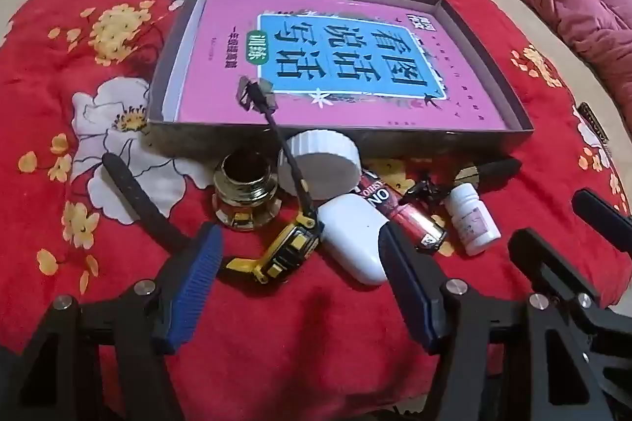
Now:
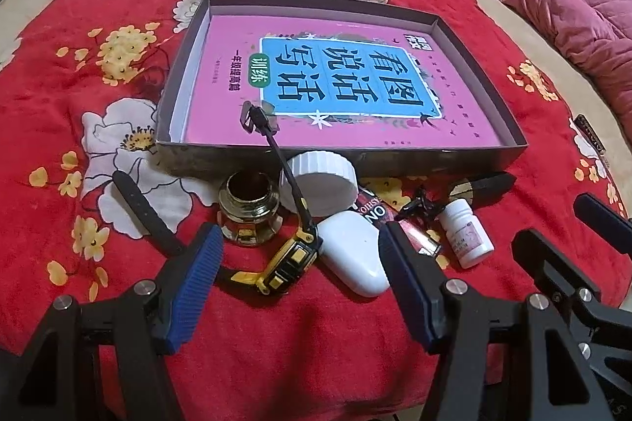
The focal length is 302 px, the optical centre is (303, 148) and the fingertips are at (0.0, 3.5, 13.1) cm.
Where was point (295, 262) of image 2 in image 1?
[295, 249]
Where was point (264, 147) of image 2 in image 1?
[262, 126]
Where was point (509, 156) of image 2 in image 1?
[515, 140]
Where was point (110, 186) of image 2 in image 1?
[100, 169]
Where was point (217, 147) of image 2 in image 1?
[212, 126]
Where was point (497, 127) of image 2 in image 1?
[502, 111]
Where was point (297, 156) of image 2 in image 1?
[296, 135]
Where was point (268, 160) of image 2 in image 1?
[265, 139]
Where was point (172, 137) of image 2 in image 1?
[165, 116]
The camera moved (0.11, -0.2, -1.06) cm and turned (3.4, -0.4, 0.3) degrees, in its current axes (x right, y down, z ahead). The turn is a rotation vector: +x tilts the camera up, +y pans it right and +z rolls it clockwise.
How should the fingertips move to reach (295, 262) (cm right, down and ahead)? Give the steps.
In image 1: (295, 249)
Lens distortion: small
Corrected for the turn = (295, 249) rotated by (-3.4, 0.4, -0.3) degrees = (298, 269)
Parallax in y = 269 - 262 = 7 px, too small to triangulate
Depth ≈ 13.7 cm
Right of the camera ≈ -0.4 cm
Down from the camera ≈ 5.4 cm
Offset = (right, down, depth) - fingertips = (-0.4, 5.4, 13.7) - (0.0, 3.5, 13.1) = (-0.4, 1.9, 0.6) cm
Would the fingertips close on that exact spot? no
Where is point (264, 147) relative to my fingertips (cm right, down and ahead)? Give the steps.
In image 1: (262, 126)
Lens distortion: small
Corrected for the turn = (262, 126) rotated by (-3.4, 0.4, -0.3) degrees = (264, 144)
Parallax in y = 144 - 147 = -3 px, too small to triangulate
Depth ≈ 18.0 cm
Right of the camera = (x - centre x) × depth / focal length = (264 - 303) × 18.0 / 302 = -2.3 cm
Down from the camera = (y - centre y) × depth / focal length = (147 - 148) × 18.0 / 302 = -0.1 cm
Offset = (right, down, depth) - fingertips = (-2.3, -0.1, 18.0) - (0.0, 3.5, 13.1) = (-2.3, -3.6, 4.9) cm
Would the fingertips close on that exact spot? no
